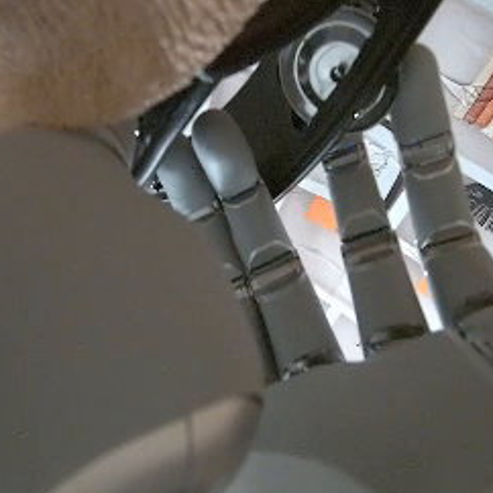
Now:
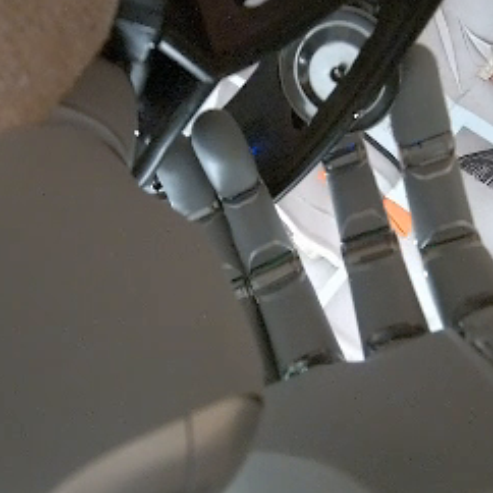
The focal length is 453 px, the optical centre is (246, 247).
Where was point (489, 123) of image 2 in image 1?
[467, 159]
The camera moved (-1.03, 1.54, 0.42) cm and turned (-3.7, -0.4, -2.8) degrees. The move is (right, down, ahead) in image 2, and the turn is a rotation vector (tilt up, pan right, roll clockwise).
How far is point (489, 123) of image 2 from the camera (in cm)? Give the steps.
Match in image 1: (467, 159)
Lens distortion: small, but non-square pixels can throw off triangulation
Estimated depth ≈ 55.2 cm
